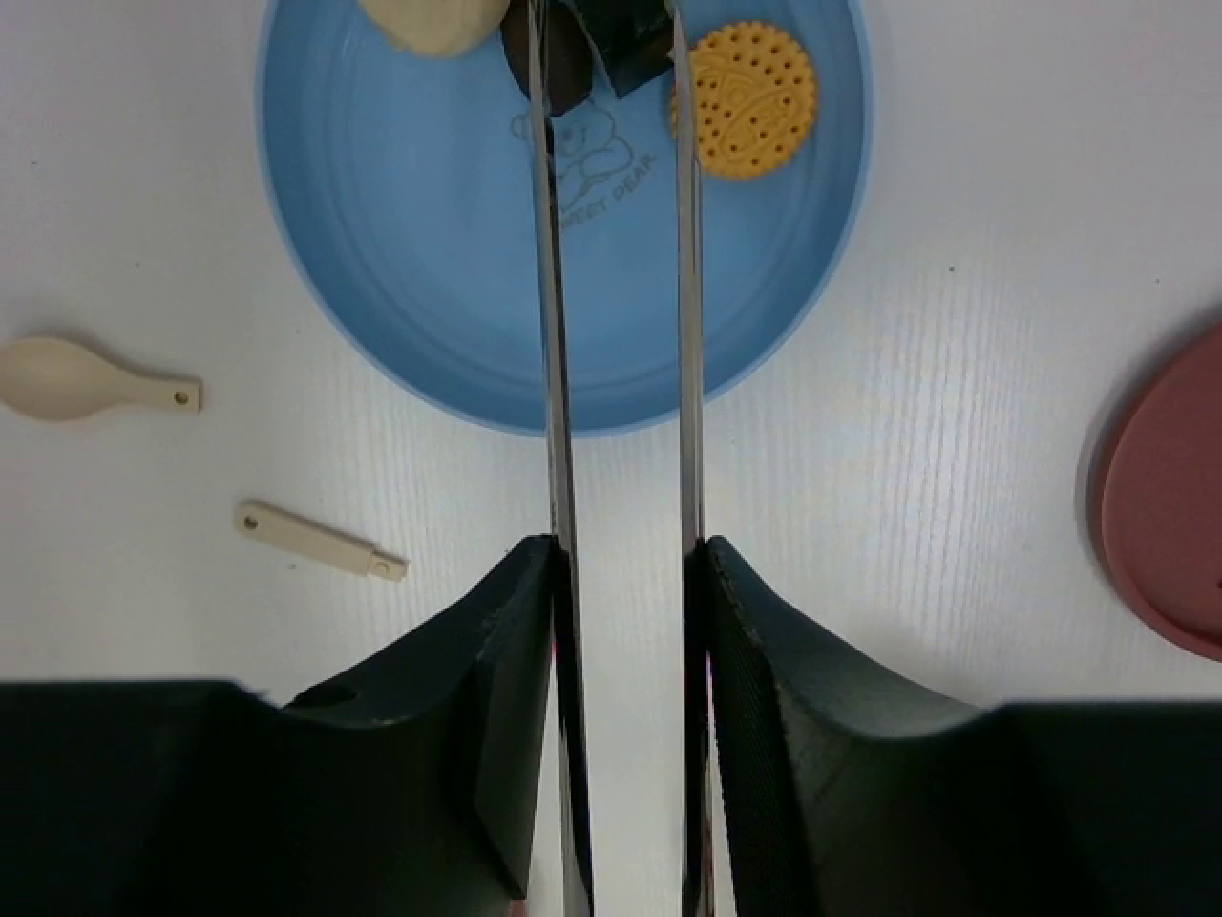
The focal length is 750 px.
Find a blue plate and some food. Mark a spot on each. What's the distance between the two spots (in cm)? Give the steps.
Blue plate: pixel (396, 157), depth: about 26.3 cm
Food: pixel (753, 75), depth: about 24.1 cm
Offset in the image plane: about 12.4 cm
Depth offset = 26.3 - 24.1 = 2.2 cm
Straight-line distance = sqrt(offset in the image plane^2 + depth offset^2) = sqrt(12.4^2 + 2.2^2) = 12.6 cm
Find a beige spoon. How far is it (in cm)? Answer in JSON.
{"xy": [52, 381], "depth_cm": 28.7}
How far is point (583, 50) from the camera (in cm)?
23.4
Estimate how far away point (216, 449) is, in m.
0.303
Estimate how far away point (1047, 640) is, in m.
0.304
